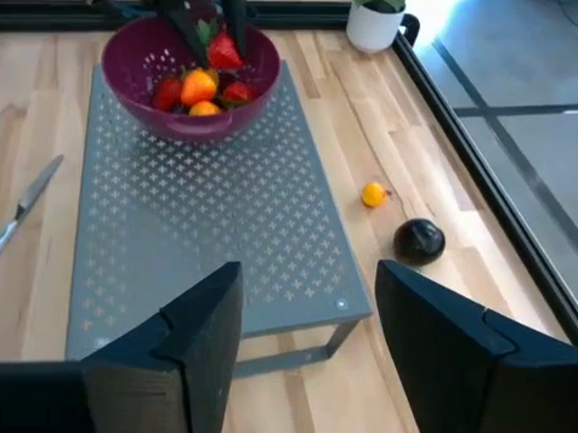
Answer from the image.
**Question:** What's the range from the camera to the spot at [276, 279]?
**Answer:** 0.309 m

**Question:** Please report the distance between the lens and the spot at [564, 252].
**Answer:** 1.650 m

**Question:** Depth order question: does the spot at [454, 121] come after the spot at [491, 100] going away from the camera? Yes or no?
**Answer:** no

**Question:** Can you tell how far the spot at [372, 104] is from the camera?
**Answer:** 0.661 m

